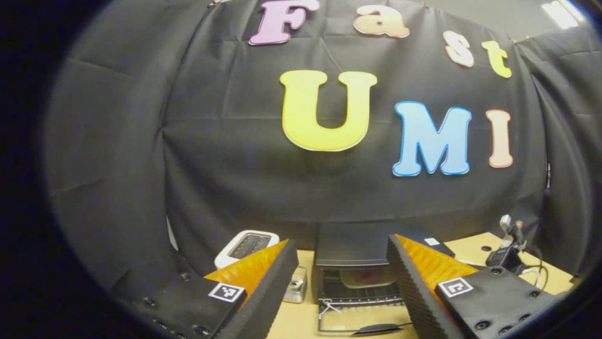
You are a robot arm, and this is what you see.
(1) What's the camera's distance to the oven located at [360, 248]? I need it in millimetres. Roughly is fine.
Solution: 456 mm.
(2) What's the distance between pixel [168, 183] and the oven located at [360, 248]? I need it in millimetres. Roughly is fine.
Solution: 789 mm.
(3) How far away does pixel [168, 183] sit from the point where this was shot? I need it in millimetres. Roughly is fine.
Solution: 726 mm.
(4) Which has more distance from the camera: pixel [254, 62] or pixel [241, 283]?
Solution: Pixel [254, 62].
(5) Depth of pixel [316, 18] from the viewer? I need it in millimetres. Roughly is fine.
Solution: 629 mm.
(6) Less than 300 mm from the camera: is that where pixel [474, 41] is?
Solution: No.
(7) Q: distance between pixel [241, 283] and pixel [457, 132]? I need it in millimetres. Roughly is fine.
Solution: 875 mm.
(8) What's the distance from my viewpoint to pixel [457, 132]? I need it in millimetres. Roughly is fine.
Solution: 607 mm.
